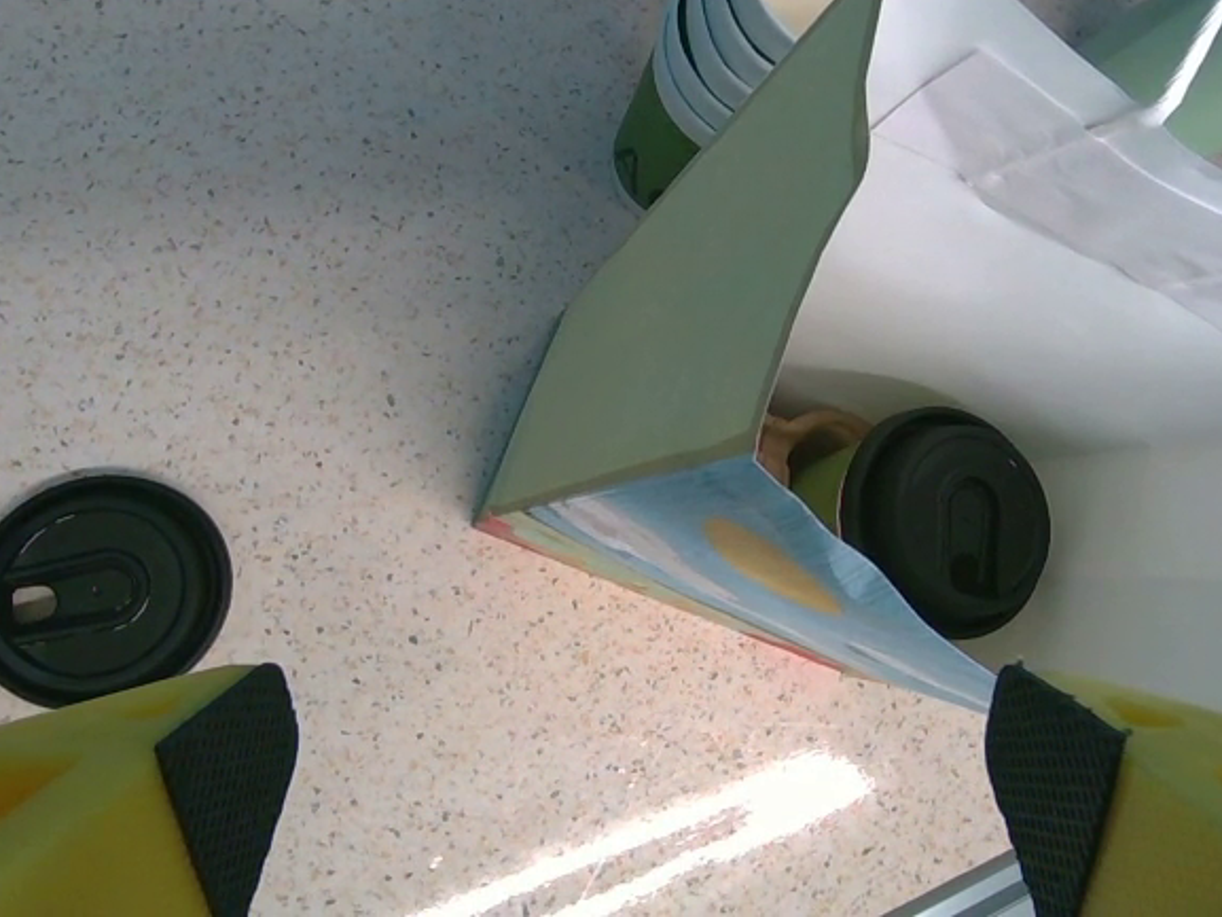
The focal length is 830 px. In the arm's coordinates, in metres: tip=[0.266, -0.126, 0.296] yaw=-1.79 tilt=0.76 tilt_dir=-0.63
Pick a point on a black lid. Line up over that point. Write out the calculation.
Black lid: pixel (100, 589)
Where the gripper would land: (410, 619)
Gap right in the picture ≈ -0.116 m
Gap up in the picture ≈ 0.012 m
Picture right, in the arm's axes = (cos(yaw), sin(yaw)) = (cos(-1.79), sin(-1.79)) = (-0.217, -0.976)
Picture up, in the arm's axes = (-sin(yaw), cos(yaw)) = (0.976, -0.217)
Move = gap right × picture right + gap up × picture up = -0.116 × (-0.217, -0.976) + 0.012 × (0.976, -0.217) = (0.037, 0.111) m
New position = tip + move = (0.266, -0.126) + (0.037, 0.111) = (0.303, -0.015) m
Length of the move = √(0.037² + 0.111²) = 0.117 m
Lined up already (within 0.02 m)? 0.117 ≥ 0.02, so no
